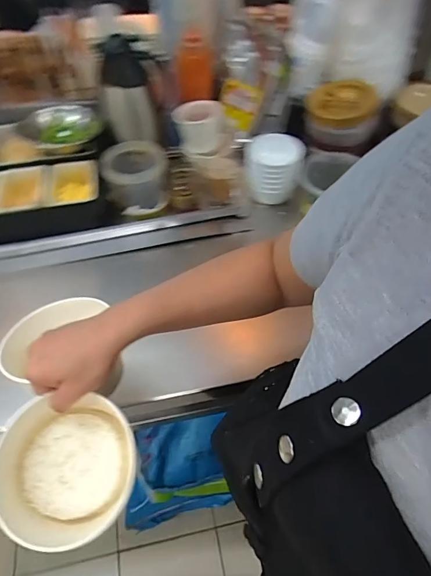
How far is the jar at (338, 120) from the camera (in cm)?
81.4
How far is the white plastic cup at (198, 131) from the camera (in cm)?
83.7
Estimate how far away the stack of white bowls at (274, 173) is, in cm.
81.2
